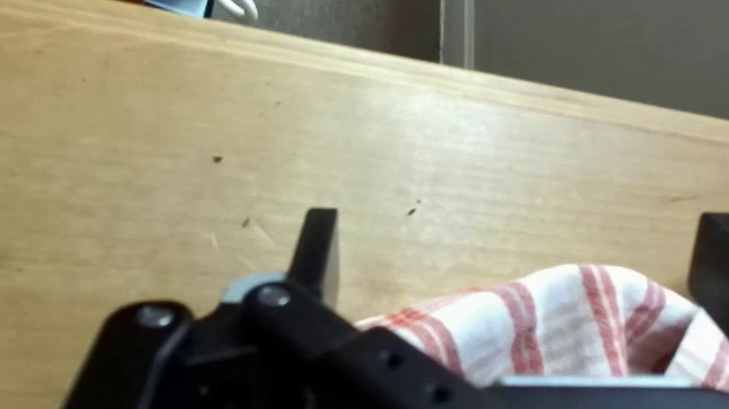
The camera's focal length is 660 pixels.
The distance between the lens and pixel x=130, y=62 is 19.3 cm.
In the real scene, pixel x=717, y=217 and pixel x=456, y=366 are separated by 8.2 cm, point to point.
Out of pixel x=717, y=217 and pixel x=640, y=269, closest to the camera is pixel x=717, y=217.
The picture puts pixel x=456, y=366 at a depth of 19.2 cm.
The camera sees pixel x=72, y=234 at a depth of 18.0 cm.
